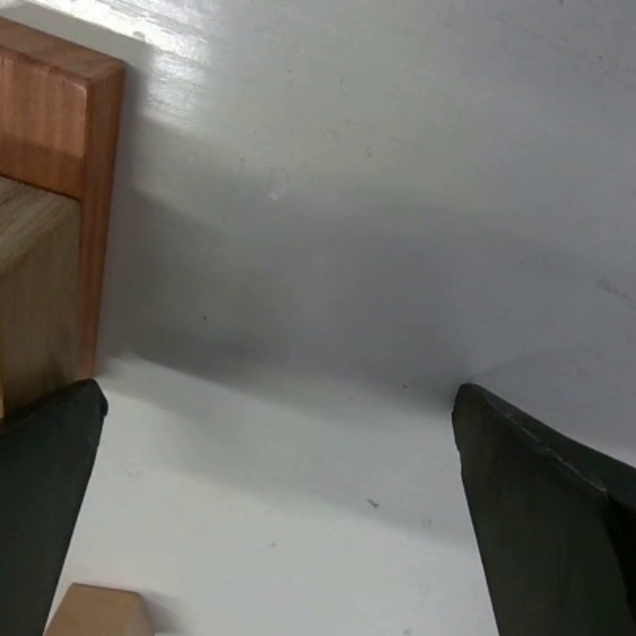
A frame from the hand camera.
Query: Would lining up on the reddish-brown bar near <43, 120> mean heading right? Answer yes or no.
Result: No.
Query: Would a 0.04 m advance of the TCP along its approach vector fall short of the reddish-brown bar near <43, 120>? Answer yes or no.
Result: No.
